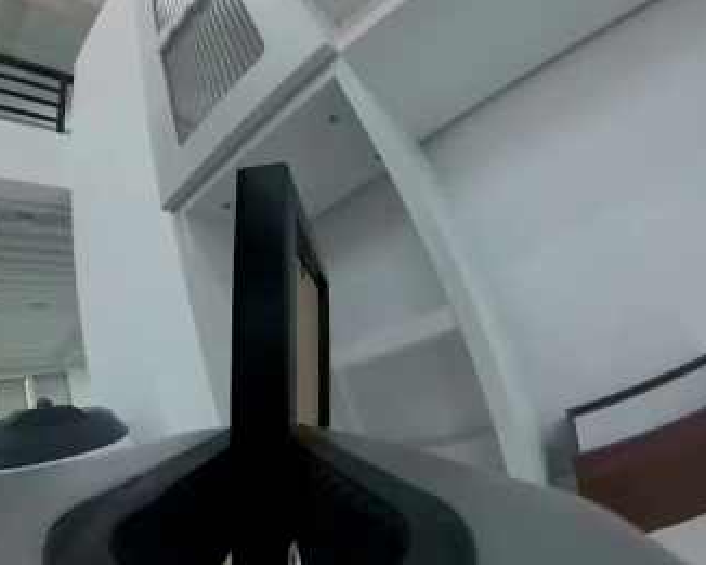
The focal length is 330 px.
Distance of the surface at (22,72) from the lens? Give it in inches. 55.3 in
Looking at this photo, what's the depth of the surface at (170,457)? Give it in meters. 0.073 m
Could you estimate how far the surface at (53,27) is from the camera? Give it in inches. 69.4 in
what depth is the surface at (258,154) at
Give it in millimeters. 341 mm
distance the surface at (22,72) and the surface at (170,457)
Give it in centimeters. 323.7 cm
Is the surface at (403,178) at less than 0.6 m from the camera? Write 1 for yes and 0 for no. 1
